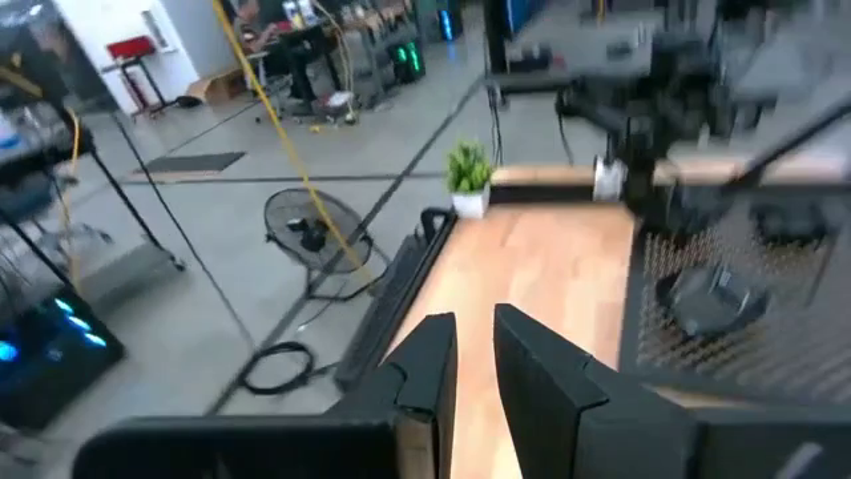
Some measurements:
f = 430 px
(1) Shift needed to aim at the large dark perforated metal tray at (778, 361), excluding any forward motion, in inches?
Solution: Translate 11.6 inches to the right and 6.6 inches down.
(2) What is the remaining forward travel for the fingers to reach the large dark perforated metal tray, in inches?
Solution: About 8.6 inches.
